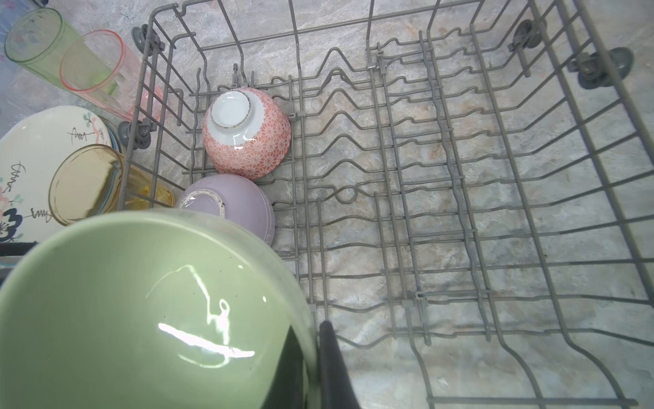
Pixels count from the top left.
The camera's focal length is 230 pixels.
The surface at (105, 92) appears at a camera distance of 271 mm.
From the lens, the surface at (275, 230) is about 286 mm away.
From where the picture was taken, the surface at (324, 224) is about 278 mm away.
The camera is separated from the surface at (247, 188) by 247 mm.
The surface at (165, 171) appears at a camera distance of 329 mm.
